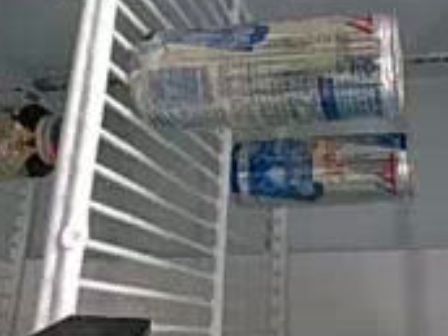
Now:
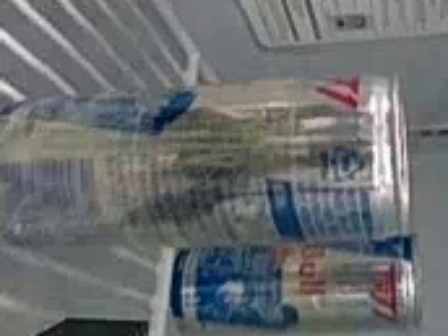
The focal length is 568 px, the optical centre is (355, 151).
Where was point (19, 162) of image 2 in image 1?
[161, 70]
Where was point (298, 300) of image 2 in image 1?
[324, 179]
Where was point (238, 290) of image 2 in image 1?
[280, 172]
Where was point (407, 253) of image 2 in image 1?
[403, 145]
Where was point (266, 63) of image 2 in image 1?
[292, 3]
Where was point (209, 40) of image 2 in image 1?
out of view
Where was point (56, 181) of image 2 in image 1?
[185, 81]
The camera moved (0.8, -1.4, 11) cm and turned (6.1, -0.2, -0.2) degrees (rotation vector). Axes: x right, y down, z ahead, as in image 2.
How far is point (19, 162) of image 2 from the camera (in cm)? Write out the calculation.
Same point in image 1: (161, 70)
Lens distortion: small
With the camera's turn undone = (161, 70) rotated by (-6.1, 0.2, 0.2) degrees = (165, 130)
Disparity in x = 165 - 19 = 146 px
Pixels from centre = 165 - 355 = -190 px
Depth = (focal length * move right - pixels from centre * move ahead) / disparity = (568 * 0.8 - (-190) * 11) / 146 = (454.4 - (-2090)) / 146 = 2544.4 / 146 = 17.4 cm
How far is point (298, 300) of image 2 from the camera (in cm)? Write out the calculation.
Same point in image 1: (324, 179)
Lens distortion: small
With the camera's turn undone = (324, 179) rotated by (-6.1, 0.2, 0.2) degrees = (325, 240)
Disparity in y = 240 - 300 = -60 px
Pixels from centre = 240 - 151 = 89 px
Depth = (focal length * move down - pixels from centre * move ahead) / disparity = (568 * (-1.4) - 89 * 11) / (-60) = (-795.2 - 979) / (-60) = -1774.2 / (-60) = 29.6 cm
